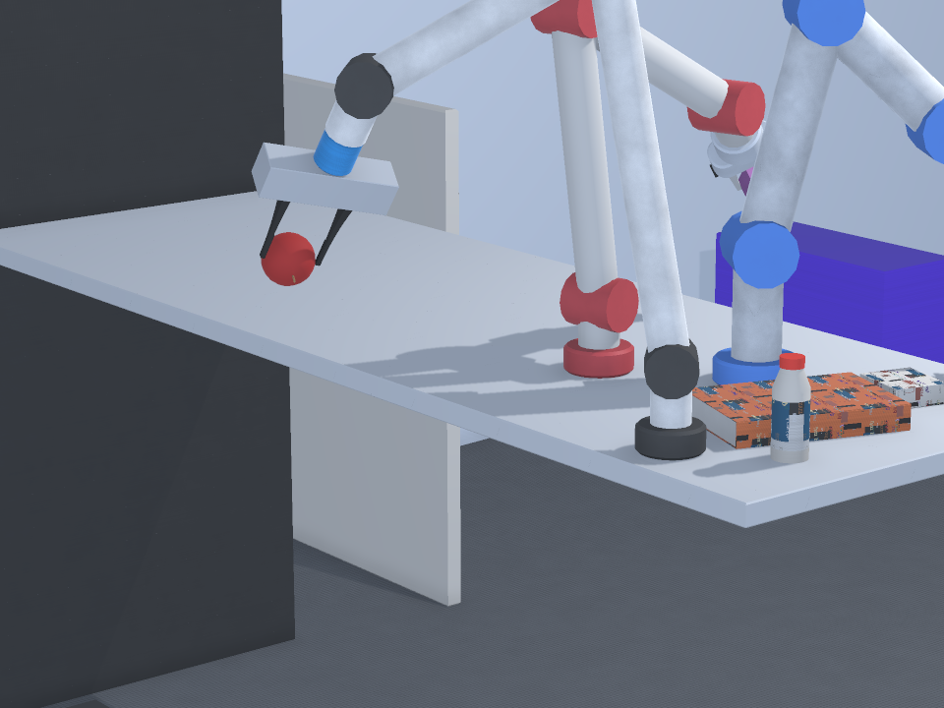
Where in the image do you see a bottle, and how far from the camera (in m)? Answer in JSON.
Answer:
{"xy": [791, 411], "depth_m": 3.161}

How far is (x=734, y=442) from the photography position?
324.4cm

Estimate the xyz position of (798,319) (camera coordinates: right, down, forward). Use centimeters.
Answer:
(77.3, -8.3, 640.0)

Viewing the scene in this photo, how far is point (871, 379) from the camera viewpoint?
11.279 feet

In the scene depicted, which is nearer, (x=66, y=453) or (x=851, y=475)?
(x=851, y=475)

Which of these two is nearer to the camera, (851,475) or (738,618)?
(851,475)

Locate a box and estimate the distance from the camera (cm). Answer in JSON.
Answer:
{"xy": [909, 385], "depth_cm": 340.3}

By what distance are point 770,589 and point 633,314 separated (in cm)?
183.4

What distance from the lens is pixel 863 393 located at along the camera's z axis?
3.346 metres

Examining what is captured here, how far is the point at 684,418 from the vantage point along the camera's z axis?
3.197 m

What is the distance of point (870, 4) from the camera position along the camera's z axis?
6976 millimetres

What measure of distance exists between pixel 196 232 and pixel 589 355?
1.104 metres

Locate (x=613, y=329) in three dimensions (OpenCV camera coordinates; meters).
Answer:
(0.184, -0.031, 3.535)

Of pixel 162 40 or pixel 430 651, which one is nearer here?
pixel 162 40

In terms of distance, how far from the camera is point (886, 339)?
620.4 cm

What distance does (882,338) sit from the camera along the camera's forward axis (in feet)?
20.326

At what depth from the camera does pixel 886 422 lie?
3.295m

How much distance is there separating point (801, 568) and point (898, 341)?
999 millimetres

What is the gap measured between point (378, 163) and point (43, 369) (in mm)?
1580
